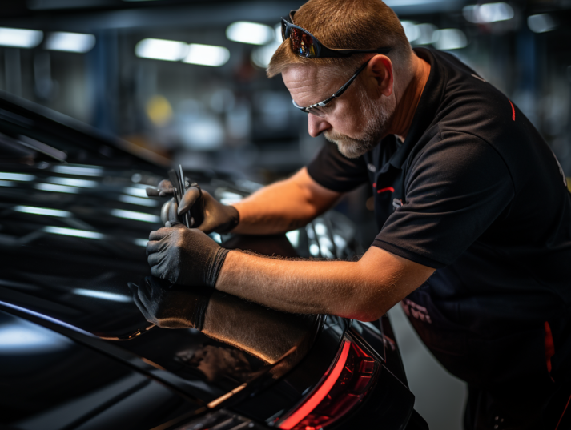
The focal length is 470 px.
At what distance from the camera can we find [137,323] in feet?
2.58

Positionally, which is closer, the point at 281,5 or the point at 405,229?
the point at 405,229

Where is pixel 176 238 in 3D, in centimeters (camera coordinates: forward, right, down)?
(101, -24, 5)

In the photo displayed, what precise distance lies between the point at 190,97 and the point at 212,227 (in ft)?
46.4

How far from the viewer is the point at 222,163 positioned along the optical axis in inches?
387

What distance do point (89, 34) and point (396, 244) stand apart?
10210 mm

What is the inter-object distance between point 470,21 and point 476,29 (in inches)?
48.8

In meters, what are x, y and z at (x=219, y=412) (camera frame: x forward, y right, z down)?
(0.66, -0.09, 0.28)

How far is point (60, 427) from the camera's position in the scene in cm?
60

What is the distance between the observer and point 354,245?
1.60m

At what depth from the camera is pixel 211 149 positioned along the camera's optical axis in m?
10.9

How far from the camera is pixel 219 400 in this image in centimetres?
67

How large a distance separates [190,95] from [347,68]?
562 inches

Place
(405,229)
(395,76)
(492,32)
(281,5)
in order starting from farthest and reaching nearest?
(281,5) > (492,32) > (395,76) > (405,229)

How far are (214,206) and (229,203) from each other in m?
0.17

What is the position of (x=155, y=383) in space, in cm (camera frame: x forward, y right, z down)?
(67, -19, 24)

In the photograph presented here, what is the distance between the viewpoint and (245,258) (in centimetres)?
102

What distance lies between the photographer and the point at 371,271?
0.97 m

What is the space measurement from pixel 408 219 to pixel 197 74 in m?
14.7

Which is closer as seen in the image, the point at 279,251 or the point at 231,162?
the point at 279,251

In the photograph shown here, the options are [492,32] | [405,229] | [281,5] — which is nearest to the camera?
[405,229]

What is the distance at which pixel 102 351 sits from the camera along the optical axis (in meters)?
0.71

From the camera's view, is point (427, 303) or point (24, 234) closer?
point (24, 234)
